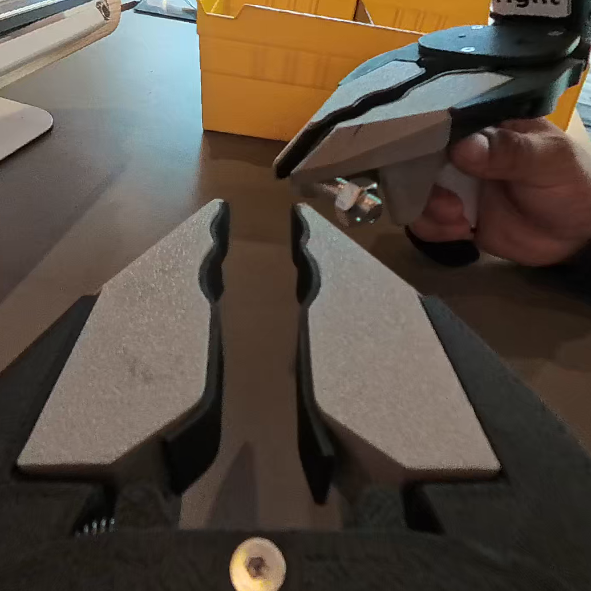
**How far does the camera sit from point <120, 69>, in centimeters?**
42.6 cm

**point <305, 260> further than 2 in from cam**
yep

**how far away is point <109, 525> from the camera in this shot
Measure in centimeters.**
6.6 cm

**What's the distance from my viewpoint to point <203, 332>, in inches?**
3.4 in

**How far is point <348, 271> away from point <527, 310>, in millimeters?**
218 mm

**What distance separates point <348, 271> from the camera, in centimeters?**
10.2 cm

